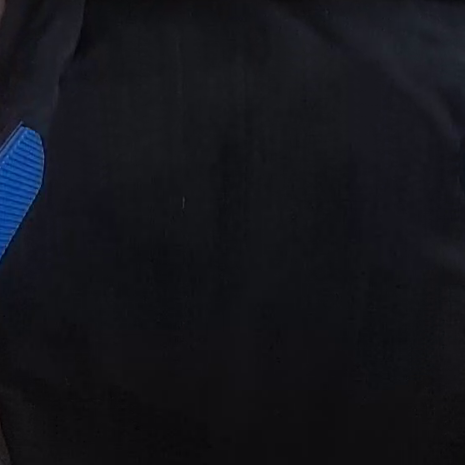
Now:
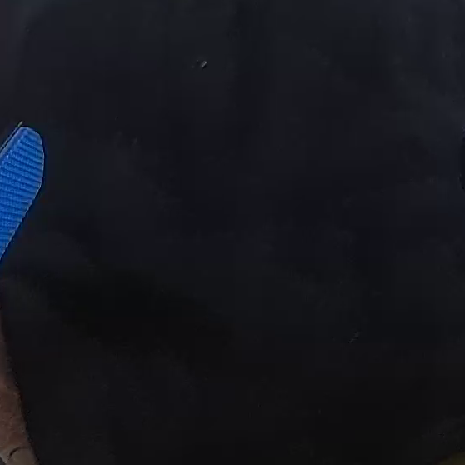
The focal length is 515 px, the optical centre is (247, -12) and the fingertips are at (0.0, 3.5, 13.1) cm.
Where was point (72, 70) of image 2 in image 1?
[61, 208]
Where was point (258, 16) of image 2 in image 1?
[239, 154]
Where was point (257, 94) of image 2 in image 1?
[236, 231]
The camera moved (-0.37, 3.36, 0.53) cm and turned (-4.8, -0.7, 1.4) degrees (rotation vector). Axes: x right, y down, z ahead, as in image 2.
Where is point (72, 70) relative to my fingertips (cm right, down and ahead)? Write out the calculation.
In image 1: (61, 208)
Lens distortion: too large to triangulate
Depth by eye: about 14.1 cm
Right of the camera: about -5.0 cm
Down from the camera: about 2.4 cm
Offset = (right, down, depth) - fingertips = (-5.0, 2.4, 14.1) - (0.0, 3.5, 13.1) = (-5.0, -1.1, 1.0) cm
Between the fingers? maybe
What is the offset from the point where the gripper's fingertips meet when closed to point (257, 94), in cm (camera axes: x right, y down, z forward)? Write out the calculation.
In image 1: (236, 231)
Lens distortion: too large to triangulate
Depth by eye: about 15.5 cm
Right of the camera = (x - centre x) * depth / focal length = (257 - 247) * 15.5 / 515 = 0.3 cm
Down from the camera = (y - centre y) * depth / focal length = (94 - (-12)) * 15.5 / 515 = 3.2 cm
Offset = (right, down, depth) - fingertips = (0.3, 3.2, 15.5) - (0.0, 3.5, 13.1) = (0.3, -0.3, 2.4) cm
Between the fingers? no
